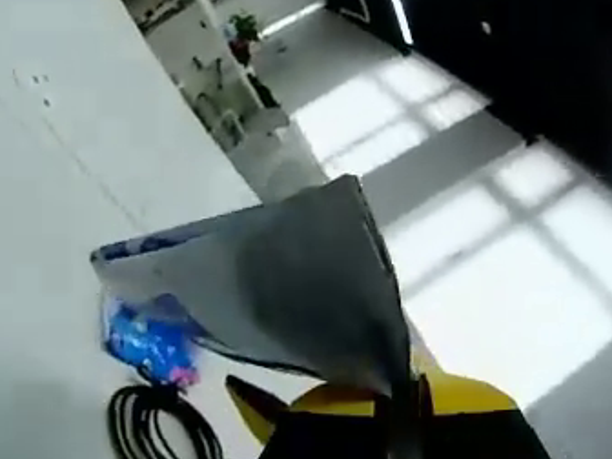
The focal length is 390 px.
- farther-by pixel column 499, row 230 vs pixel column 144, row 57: 178 centimeters
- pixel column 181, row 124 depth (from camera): 88 centimeters
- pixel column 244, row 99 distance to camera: 339 centimeters
